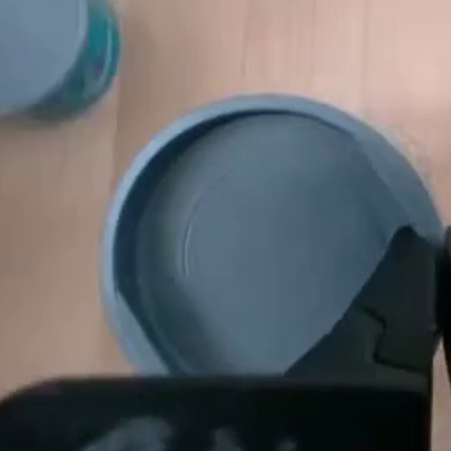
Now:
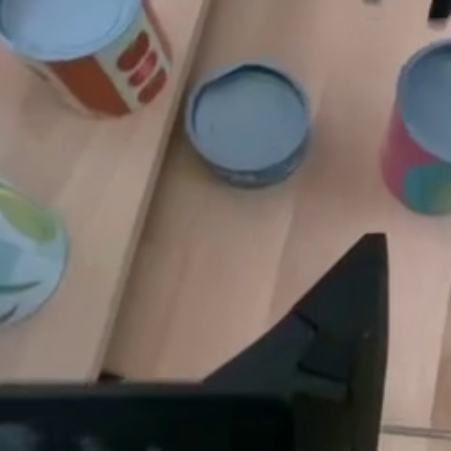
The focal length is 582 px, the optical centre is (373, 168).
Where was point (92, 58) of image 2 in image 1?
out of view
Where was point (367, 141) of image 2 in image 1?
[209, 24]
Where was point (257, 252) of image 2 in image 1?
[71, 217]
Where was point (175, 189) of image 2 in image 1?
out of view
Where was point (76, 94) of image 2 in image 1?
out of view
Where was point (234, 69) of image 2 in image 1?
out of view
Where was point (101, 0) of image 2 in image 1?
out of view
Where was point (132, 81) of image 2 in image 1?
out of view
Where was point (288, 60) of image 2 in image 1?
out of view
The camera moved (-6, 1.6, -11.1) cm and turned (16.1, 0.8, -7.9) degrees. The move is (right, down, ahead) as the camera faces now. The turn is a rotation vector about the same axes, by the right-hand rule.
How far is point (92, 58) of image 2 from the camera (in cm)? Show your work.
In image 1: out of view, so can't triangulate
Depth by eye ≈ 24.2 cm
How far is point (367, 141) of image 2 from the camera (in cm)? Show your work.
In image 1: (209, 24)
Lens distortion: small
Without the rotation = (209, 24) rotated by (-16.1, -0.8, 7.9) degrees = (216, 169)
Shift in x = 216 - 367 = -151 px
Pixels from centre = 216 - 373 = -157 px
Depth = (focal length × move right - pixels from centre × move ahead) / shift = (582 × (-6) - (-157) × (-11.1)) / (-151) = (-3492 - 1742.7) / (-151) = -5234.7 / (-151) = 34.7 cm
